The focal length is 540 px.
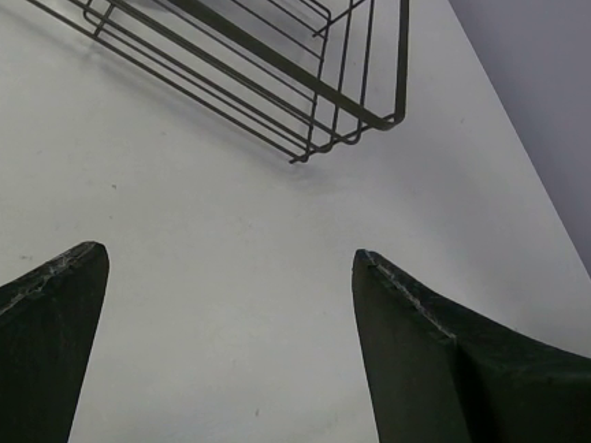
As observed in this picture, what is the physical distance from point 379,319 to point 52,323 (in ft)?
0.23

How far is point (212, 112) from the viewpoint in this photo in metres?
0.43

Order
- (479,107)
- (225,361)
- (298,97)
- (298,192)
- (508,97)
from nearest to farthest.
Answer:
(225,361) < (298,192) < (298,97) < (479,107) < (508,97)

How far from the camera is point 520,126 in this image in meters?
0.81

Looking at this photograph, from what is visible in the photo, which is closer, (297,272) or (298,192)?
(297,272)

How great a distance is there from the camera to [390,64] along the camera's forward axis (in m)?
0.64

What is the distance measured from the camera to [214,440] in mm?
327

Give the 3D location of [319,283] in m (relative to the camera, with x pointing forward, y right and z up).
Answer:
(0.434, 0.018, -0.049)

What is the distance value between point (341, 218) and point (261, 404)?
0.18 meters

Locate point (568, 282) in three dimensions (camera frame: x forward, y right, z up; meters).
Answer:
(0.687, 0.331, -0.074)

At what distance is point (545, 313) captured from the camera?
2.046 ft

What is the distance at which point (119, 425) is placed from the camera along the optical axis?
294mm

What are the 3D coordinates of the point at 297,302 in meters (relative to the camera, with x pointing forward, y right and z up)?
(0.412, 0.001, -0.061)

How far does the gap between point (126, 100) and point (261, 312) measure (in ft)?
0.61

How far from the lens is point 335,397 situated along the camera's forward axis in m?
0.40

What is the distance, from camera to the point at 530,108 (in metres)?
0.80

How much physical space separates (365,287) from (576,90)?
0.74 metres

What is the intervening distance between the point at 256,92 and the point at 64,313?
0.37 m

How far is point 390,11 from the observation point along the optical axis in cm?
69.2

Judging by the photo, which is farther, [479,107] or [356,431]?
[479,107]

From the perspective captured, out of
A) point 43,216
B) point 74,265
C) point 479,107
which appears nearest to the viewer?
point 74,265

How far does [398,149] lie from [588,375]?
528 millimetres

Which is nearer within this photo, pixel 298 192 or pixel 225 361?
pixel 225 361
